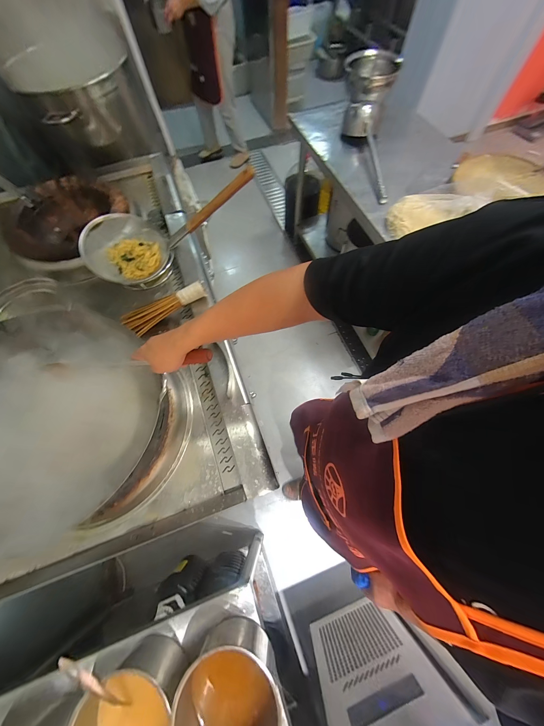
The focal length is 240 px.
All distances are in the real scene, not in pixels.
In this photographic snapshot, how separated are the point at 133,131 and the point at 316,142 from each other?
947mm

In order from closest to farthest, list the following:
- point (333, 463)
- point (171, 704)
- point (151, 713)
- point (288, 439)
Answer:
1. point (333, 463)
2. point (171, 704)
3. point (151, 713)
4. point (288, 439)

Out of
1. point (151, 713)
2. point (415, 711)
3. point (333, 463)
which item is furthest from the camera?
point (415, 711)

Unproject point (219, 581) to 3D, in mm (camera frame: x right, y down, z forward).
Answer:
(-179, 742, 833)

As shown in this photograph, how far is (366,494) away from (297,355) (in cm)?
130.4

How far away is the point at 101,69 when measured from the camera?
1.023 metres

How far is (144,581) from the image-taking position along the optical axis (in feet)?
3.644

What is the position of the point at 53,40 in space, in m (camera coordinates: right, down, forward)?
(-0.827, -1.221, 0.928)

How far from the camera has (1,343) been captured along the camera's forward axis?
519 millimetres

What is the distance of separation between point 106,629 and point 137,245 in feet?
4.777

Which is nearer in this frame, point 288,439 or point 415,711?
point 415,711

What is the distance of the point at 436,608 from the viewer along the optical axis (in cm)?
21.7

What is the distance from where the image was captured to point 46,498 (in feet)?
1.205

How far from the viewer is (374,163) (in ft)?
3.586

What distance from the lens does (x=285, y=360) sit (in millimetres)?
1549

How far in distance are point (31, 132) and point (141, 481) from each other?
5.945 ft

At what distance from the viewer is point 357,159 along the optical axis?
1094 millimetres

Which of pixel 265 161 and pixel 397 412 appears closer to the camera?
pixel 397 412

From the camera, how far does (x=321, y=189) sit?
1828mm

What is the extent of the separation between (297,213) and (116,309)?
1.447 metres

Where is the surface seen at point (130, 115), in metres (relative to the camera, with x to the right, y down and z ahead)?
(-0.699, -1.219, 1.208)

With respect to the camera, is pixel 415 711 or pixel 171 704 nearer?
pixel 171 704

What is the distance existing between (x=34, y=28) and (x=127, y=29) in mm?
630
